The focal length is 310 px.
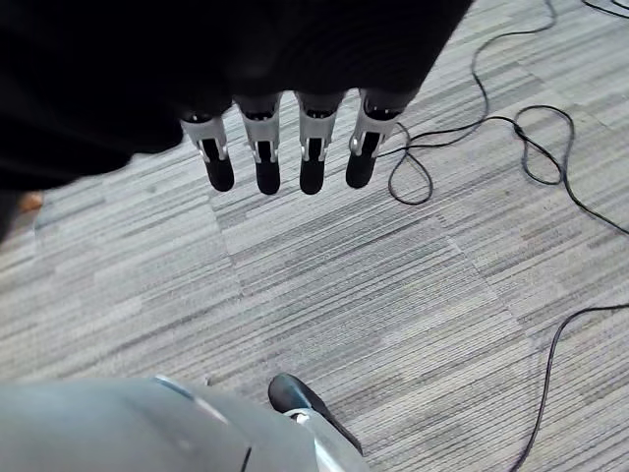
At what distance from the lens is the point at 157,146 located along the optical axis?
0.07 metres

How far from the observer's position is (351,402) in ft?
1.80

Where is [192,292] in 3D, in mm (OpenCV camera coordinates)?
(-251, 84, 669)

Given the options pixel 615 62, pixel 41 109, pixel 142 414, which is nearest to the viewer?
pixel 41 109

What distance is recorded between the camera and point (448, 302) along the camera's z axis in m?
0.60

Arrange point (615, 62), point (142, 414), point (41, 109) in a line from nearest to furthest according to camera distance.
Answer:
point (41, 109), point (142, 414), point (615, 62)

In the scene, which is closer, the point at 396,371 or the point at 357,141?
the point at 357,141

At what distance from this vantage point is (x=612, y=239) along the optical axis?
2.025ft

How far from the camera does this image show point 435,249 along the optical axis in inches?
25.52

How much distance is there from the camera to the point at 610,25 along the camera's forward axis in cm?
85.0

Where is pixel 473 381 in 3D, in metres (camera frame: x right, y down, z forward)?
(0.290, 0.223, 0.541)

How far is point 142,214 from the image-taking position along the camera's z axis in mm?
770

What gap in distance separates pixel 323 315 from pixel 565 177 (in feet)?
2.03

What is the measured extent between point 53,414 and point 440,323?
593 mm

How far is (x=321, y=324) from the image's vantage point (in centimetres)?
61.0

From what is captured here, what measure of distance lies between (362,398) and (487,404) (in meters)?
0.21

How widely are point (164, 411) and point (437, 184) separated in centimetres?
71.7

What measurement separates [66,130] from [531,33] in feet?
3.95

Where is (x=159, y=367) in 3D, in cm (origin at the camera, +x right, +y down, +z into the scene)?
(-28.6, 22.0, 59.8)

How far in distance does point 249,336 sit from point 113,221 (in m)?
0.47

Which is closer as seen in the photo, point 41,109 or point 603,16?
point 41,109

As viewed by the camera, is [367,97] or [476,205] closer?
[367,97]

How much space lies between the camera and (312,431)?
26.2 cm
